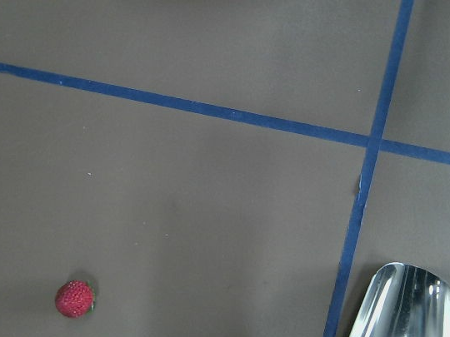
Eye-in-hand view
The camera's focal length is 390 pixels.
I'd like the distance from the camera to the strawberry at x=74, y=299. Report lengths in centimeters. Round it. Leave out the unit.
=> 33
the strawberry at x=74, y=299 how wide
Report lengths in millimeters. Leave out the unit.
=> 32
